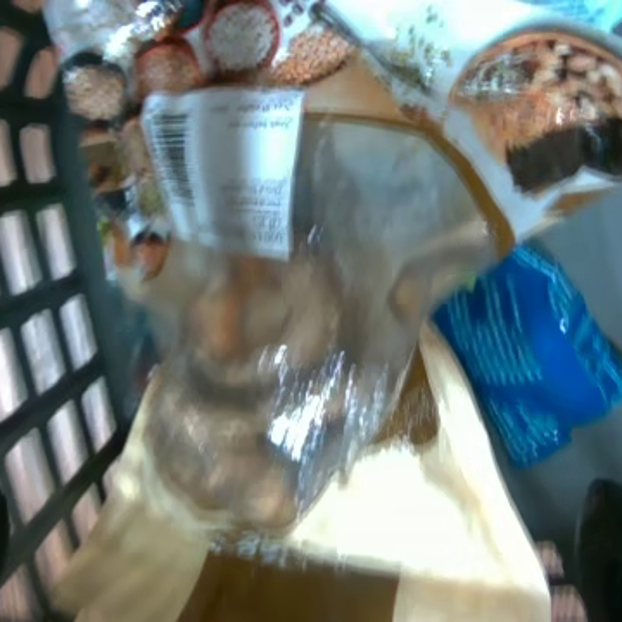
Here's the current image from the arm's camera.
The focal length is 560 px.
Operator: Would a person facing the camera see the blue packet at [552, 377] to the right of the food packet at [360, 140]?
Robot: no
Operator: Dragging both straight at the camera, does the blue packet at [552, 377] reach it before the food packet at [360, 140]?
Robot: no
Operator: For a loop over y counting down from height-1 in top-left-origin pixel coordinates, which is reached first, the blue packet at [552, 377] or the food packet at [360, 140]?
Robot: the blue packet
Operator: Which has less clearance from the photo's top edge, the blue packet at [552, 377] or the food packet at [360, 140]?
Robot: the food packet
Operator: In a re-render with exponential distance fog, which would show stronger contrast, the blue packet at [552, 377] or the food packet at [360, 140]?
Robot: the food packet
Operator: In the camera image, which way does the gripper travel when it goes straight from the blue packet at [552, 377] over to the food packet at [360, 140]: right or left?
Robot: left
